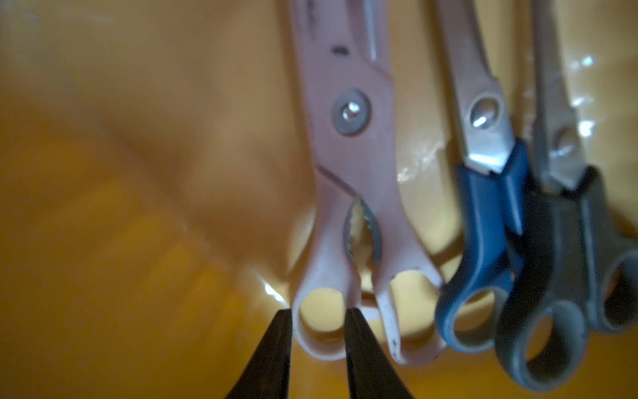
Should the camera pan right to bring the dark-blue-handled scissors at 579,256 to the centre of the shot? Answer: yes
The blue scissors at 492,173 should sit in the middle of the final image. Trimming is not allowed, only adding canvas: which side, left or right? Answer: right
